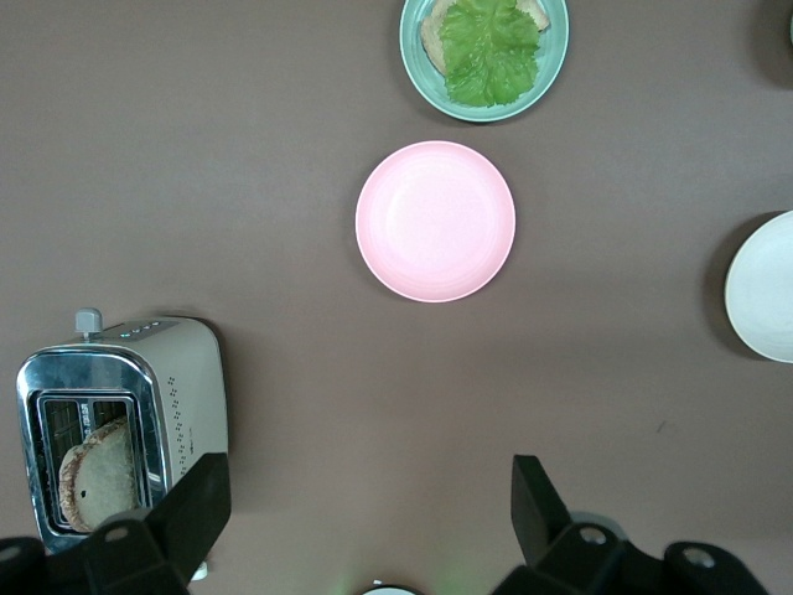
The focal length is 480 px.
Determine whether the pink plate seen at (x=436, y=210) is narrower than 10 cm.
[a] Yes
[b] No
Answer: [b]
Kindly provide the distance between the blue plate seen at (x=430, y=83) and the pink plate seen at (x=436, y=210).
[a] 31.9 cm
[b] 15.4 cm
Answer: [b]
